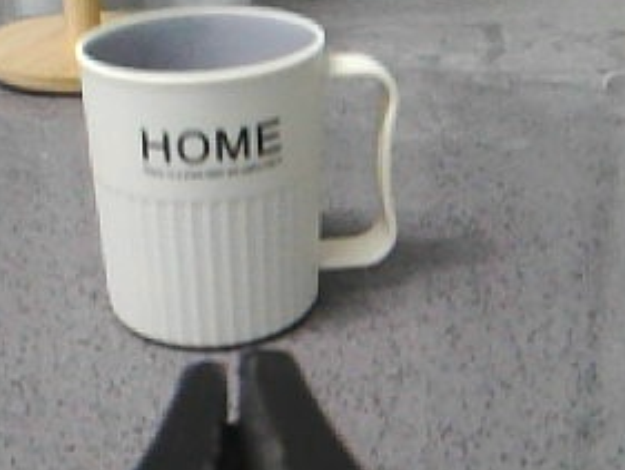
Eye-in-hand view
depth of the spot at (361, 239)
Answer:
409 millimeters, roughly.
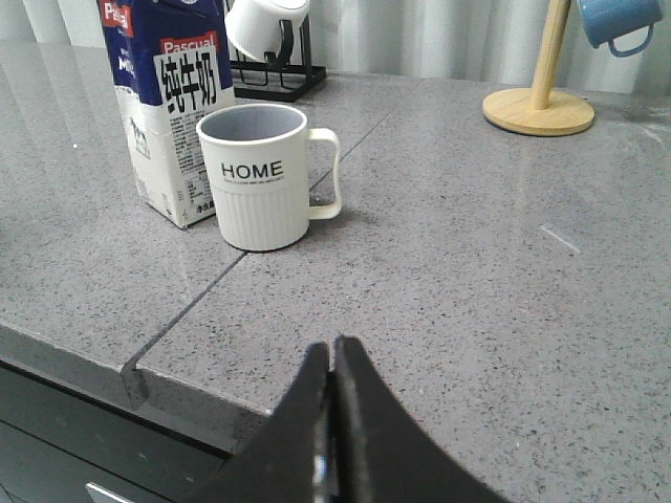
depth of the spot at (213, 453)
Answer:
373 millimeters, roughly.
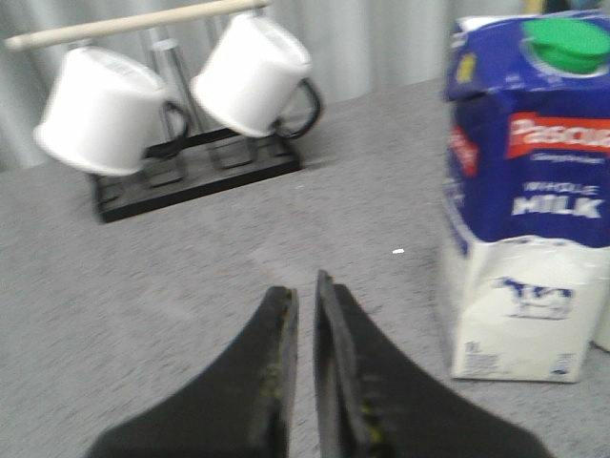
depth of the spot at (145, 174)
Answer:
548 millimeters, roughly.
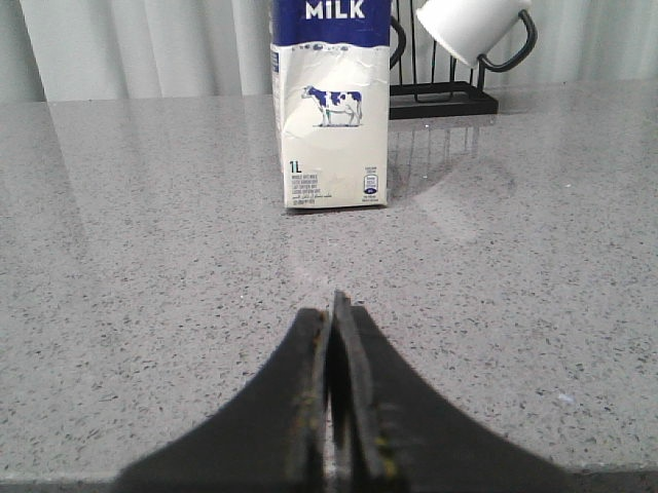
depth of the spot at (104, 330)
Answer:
249 millimeters, roughly.
